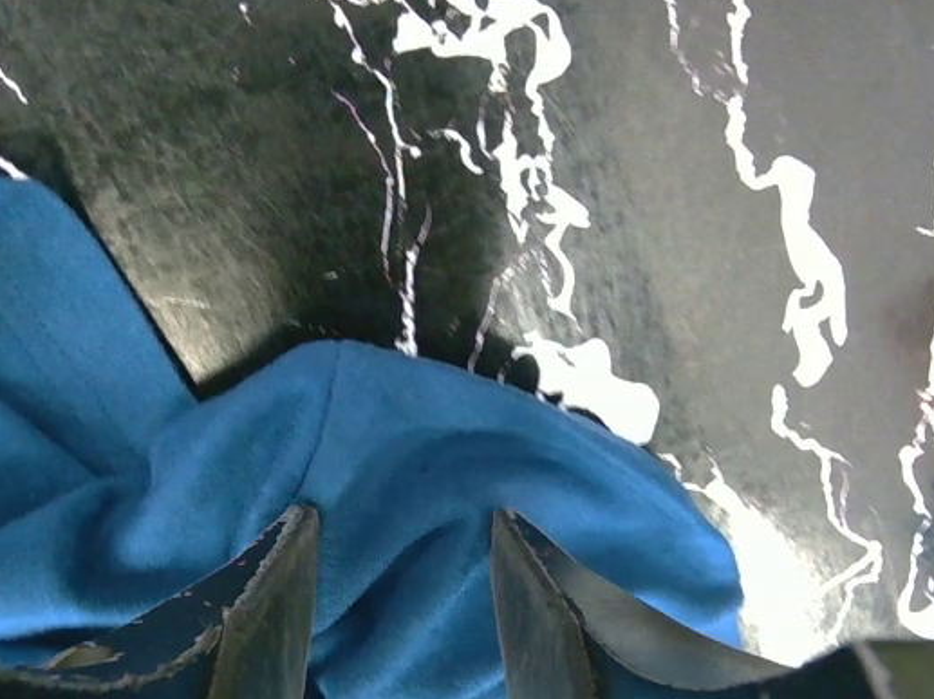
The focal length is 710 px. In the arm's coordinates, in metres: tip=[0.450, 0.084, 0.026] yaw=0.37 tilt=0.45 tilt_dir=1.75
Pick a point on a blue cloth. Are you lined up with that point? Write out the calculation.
Blue cloth: at (31, 477)
Spot straight below the gripper: (401, 524)
Offset right in the image ≈ -0.074 m
Offset up in the image ≈ 0.014 m
Image right, in the arm's axes = (cos(yaw), sin(yaw)) = (cos(0.37), sin(0.37)) = (0.932, 0.362)
Image up, in the arm's axes = (-sin(yaw), cos(yaw)) = (-0.362, 0.932)
Move = offset right × image right + offset up × image up = -0.074 × (0.932, 0.362) + 0.014 × (-0.362, 0.932) = (-0.074, -0.014) m
New position = tip + move = (0.450, 0.084) + (-0.074, -0.014) = (0.376, 0.070) m
Distance to move = √((-0.074)² + (-0.014)²) = 0.075 m
Lined up (within 0.02 m)? 0.075 ≥ 0.02, so no
